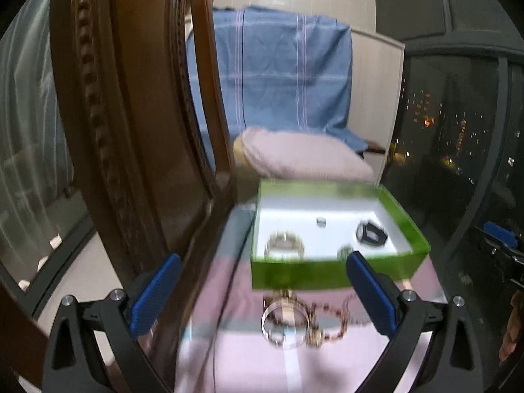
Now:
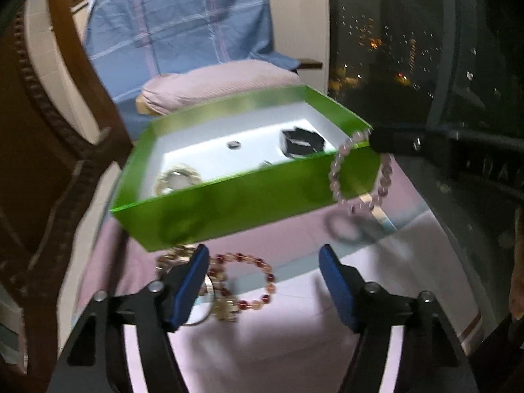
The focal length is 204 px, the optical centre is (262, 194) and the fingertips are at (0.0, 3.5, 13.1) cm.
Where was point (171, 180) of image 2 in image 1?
[280, 242]
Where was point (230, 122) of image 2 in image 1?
[320, 201]
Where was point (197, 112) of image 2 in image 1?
[298, 187]
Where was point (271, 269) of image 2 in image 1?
[345, 318]
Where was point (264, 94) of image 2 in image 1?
[350, 187]
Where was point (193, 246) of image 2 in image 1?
[292, 294]
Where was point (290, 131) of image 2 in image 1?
[364, 225]
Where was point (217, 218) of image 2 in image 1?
[311, 279]
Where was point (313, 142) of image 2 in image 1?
[378, 235]
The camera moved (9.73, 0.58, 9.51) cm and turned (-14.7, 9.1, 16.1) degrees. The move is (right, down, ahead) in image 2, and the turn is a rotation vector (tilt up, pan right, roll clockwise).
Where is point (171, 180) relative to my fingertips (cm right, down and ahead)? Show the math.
Same point in image 1: (280, 242)
Lens distortion: too large to triangulate
Depth by eye ≈ 23.8 cm
Right of the camera ≈ -11.5 cm
Down from the camera ≈ -1.8 cm
Offset = (right, down, depth) - fingertips = (-11.5, -1.8, 23.8) - (0.0, 3.5, 13.1) = (-11.5, -5.3, 10.7) cm
Between the fingers? no
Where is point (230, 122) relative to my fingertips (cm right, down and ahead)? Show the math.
Same point in image 1: (320, 201)
Lens distortion: too large to triangulate
Depth by eye ≈ 32.4 cm
Right of the camera ≈ -5.5 cm
Down from the camera ≈ -12.1 cm
Offset = (right, down, depth) - fingertips = (-5.5, -12.1, 32.4) - (0.0, 3.5, 13.1) = (-5.5, -15.6, 19.3) cm
Between the fingers? no
